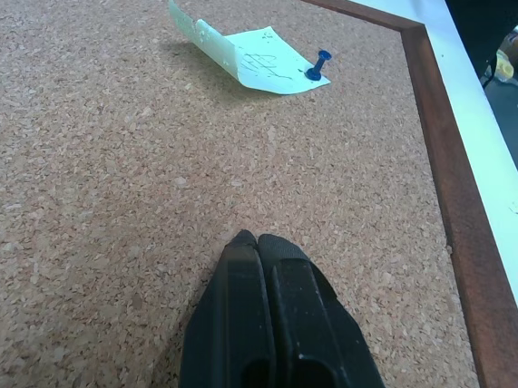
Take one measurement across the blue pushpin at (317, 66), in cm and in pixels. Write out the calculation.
Physical span ~ 1.4 cm
Edge pixels: (311, 78), (326, 51)
Apparent span = sqrt((326 - 311)**2 + (78 - 51)**2) = 31 px
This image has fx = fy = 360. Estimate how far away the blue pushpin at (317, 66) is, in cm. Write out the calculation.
Depth = focal length * physical span / apparent span = 360 * 1.4 / 31 = 16.3 cm
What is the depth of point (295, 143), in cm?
14.0
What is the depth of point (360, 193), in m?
0.131
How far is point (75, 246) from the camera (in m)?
0.096
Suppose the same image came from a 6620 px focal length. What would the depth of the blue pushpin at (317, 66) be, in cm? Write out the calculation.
Depth = focal length * physical span / apparent span = 6620 * 1.4 / 31 = 299.0 cm
